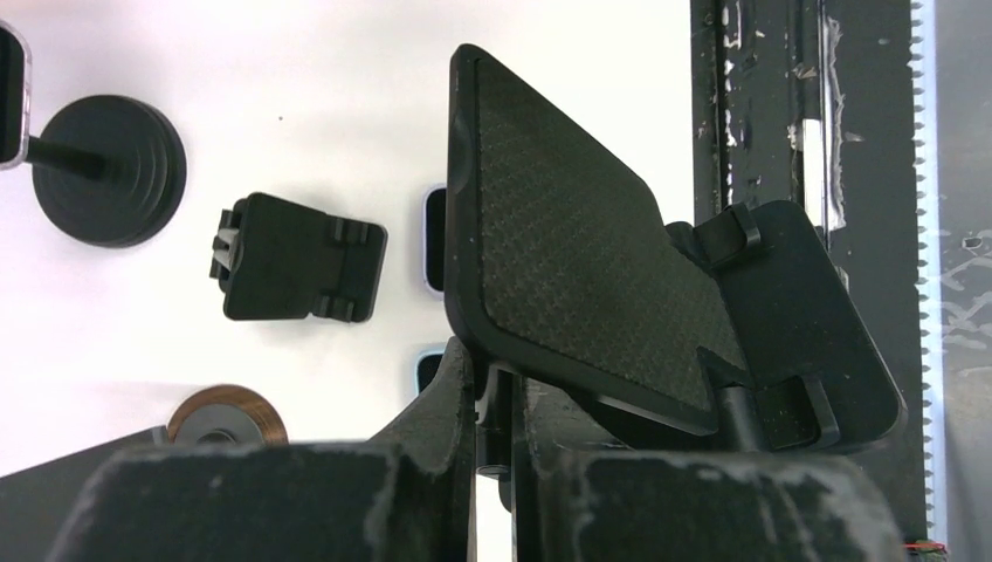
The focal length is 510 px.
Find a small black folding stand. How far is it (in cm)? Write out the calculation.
Position in the image: (298, 258)
Endpoints: (213, 249), (378, 282)
Size in pixels = √((378 − 213)² + (282 − 249)²) = 168 px
Real size ≈ 10.8 cm
Distance from the camera = focal length × real size / size in pixels = 510 × 10.8 / 168 = 32.8 cm
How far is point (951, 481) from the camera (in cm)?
30.9
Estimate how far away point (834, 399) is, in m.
0.12
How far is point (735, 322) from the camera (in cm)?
13.5
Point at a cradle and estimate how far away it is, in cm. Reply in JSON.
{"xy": [807, 340], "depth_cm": 12.7}
